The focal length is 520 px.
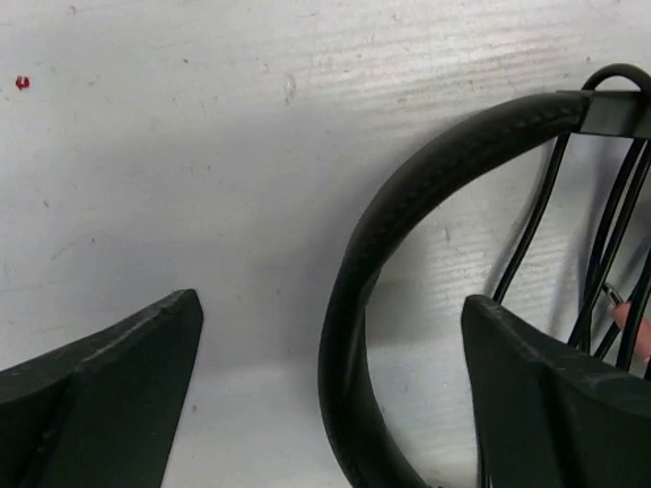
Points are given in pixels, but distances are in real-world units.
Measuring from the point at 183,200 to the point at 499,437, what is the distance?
0.12m

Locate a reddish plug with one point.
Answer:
(649, 340)

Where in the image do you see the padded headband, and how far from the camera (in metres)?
(364, 268), 0.145 metres

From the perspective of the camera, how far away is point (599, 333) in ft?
0.60

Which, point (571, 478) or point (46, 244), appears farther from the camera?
point (46, 244)

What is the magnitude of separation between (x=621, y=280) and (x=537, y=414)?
11.8 centimetres

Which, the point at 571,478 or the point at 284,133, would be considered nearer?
the point at 571,478

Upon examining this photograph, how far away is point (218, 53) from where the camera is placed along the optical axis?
164mm

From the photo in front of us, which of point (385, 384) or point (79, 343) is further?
point (385, 384)

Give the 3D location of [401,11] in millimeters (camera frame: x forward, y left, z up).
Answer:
(162, -24, 74)

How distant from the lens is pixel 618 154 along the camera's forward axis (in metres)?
0.17

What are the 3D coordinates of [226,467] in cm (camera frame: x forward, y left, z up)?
(19.6, 3.7, -8.5)

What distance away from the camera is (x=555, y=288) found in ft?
0.60

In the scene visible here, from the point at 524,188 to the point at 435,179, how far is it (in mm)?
52

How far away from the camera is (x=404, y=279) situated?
18.1cm

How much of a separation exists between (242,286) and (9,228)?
79 millimetres

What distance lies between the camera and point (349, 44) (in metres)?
0.16

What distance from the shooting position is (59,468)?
8.3 centimetres

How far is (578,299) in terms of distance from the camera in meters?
0.18
